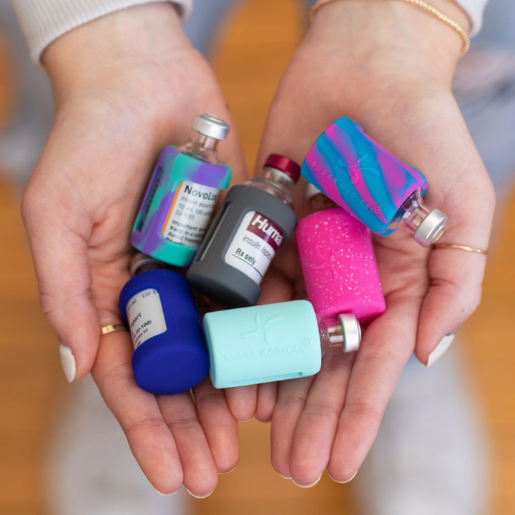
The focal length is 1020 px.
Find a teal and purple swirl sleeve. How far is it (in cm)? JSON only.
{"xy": [360, 174], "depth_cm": 37.1}
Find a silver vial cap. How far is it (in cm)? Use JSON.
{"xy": [350, 332], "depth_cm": 36.6}
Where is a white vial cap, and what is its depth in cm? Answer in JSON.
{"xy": [210, 126], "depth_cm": 38.8}
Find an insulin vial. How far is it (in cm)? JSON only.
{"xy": [273, 342], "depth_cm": 35.4}
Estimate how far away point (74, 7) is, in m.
0.408
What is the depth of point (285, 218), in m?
0.382
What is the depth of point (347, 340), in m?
0.366
